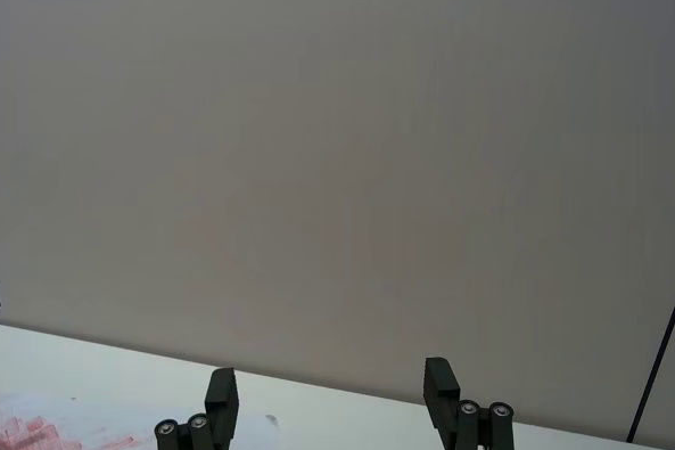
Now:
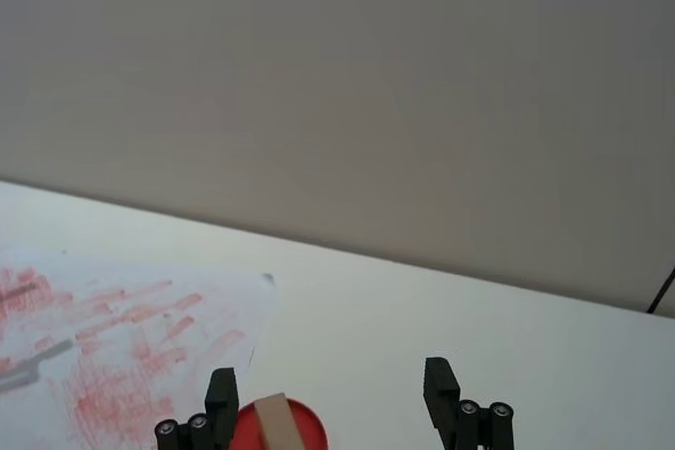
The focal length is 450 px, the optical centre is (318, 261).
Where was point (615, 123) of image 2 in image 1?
[567, 278]
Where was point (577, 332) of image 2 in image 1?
out of view
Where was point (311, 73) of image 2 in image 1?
[311, 238]
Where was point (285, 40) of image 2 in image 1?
[289, 213]
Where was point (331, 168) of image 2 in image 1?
[329, 315]
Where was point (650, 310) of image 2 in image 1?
[630, 438]
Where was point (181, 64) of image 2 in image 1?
[198, 230]
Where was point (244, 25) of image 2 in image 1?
[254, 202]
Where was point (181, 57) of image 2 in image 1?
[198, 225]
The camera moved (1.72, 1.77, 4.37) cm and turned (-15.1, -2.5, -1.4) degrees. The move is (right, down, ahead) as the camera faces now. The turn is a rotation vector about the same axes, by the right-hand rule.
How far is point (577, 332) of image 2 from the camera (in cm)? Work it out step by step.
In image 1: out of view, so can't triangulate
Depth by eye ~ 35.0 cm
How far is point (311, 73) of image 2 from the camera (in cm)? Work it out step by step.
In image 1: (311, 238)
Lens distortion: small
Without the rotation = (311, 238) rotated by (15.1, 2.5, 1.4) degrees = (333, 115)
Disparity in y = 115 - 73 = 42 px
Pixels from centre = 115 - 261 = -146 px
Depth = (focal length * move down - pixels from centre * move ahead) / disparity = (450 * 1.77 - (-146) * 4.37) / 42 = (796.5 - (-638.02)) / 42 = 1434.52 / 42 = 34.2 cm
